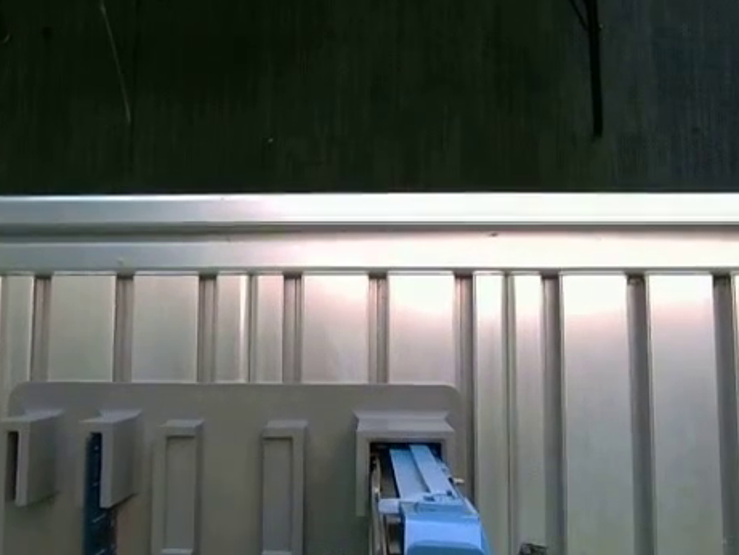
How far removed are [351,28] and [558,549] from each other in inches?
40.11

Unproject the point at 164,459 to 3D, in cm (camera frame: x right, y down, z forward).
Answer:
(-8.8, 7.8, 27.0)

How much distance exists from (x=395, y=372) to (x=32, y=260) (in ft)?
0.581

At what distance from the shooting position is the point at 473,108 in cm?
110.4

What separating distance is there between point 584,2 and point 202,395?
97.0 centimetres

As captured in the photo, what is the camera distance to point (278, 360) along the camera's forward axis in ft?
0.947

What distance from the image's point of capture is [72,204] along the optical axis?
295mm

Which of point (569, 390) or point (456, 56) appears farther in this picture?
point (456, 56)

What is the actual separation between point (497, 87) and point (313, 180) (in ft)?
1.179

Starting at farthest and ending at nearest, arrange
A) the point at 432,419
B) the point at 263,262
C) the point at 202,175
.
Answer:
the point at 202,175
the point at 263,262
the point at 432,419

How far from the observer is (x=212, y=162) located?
1103 mm

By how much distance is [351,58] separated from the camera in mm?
1117

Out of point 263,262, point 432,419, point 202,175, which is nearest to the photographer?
point 432,419

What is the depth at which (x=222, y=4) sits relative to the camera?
113.5 cm

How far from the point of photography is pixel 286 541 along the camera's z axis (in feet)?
0.880

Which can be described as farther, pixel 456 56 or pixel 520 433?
pixel 456 56

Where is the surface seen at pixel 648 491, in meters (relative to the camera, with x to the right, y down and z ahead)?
(0.125, 0.096, 0.284)

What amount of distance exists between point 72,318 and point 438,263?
17.1 centimetres

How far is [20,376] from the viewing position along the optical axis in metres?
0.288

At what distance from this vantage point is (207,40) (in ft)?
3.697

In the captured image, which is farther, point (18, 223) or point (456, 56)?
point (456, 56)

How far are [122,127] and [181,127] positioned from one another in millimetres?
107

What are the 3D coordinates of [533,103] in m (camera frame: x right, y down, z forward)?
(0.283, -0.301, 1.105)
